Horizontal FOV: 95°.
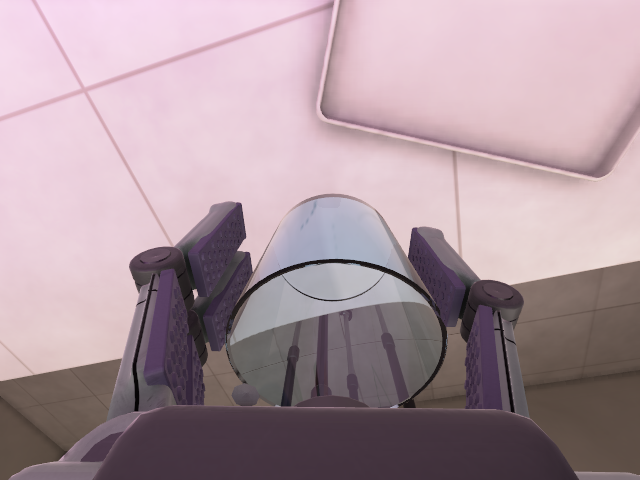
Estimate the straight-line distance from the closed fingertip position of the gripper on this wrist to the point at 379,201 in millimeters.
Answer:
173

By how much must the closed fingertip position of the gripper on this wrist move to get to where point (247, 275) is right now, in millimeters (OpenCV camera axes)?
(-40, 9, 11)

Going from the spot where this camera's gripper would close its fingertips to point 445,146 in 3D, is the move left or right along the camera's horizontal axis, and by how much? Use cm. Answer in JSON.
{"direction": "right", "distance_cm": 10.1}

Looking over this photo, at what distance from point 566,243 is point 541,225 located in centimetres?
3.8

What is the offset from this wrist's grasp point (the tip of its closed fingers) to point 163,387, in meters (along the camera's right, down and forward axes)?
(-0.034, 0.020, -0.077)

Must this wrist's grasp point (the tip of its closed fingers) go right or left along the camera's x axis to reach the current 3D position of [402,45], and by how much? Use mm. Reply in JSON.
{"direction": "right", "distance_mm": 60}

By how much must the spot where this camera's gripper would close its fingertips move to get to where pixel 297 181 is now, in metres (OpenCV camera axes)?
(-0.026, -0.065, 0.150)

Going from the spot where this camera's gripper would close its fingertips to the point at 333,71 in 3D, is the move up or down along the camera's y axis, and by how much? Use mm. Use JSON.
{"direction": "up", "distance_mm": 144}

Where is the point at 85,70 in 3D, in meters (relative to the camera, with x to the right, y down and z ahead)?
(-0.196, -0.141, 0.244)

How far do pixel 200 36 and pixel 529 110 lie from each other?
276 mm

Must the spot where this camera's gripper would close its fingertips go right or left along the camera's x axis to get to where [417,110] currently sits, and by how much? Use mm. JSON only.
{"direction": "right", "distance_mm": 79}

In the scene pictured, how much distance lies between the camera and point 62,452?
208.4 cm

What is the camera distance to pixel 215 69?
24.1 centimetres

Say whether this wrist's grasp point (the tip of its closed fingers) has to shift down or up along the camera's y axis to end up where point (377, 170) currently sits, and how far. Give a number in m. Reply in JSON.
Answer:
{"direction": "up", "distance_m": 0.074}

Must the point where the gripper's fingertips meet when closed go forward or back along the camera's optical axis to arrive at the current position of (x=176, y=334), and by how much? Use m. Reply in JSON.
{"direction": "back", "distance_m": 0.064}

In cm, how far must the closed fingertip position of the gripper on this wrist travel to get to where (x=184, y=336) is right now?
7.0

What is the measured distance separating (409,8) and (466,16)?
4.3cm

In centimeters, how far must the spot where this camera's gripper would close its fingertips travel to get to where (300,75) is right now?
18.2

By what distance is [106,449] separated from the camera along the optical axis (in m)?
0.041

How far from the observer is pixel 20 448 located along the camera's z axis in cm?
186.4
